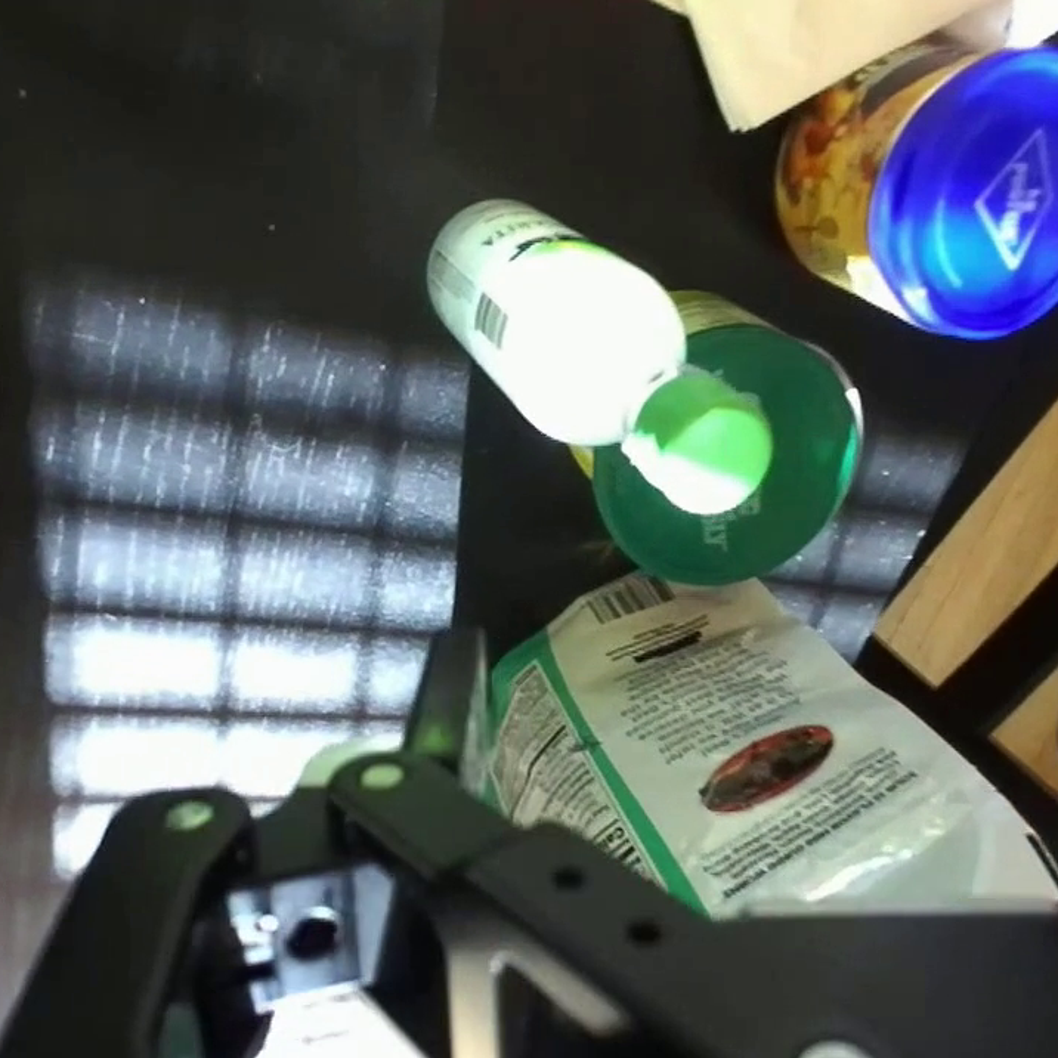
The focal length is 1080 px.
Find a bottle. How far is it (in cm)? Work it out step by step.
Location: (560, 315)
Endpoints: (534, 424), (666, 292)
Apparent span = √((666 − 534)² + (424 − 292)²) = 187 px
Actual span ≈ 4.5 cm
Distance from the camera = focal length × actual span / apparent span = 1080 × 4.5 / 187 = 26.0 cm
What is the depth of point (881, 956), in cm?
9.0
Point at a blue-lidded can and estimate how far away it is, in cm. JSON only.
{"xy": [947, 172], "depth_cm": 32.0}
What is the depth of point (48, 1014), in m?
0.082
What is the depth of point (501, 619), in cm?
42.2
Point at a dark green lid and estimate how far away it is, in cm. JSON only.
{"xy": [724, 548], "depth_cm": 35.2}
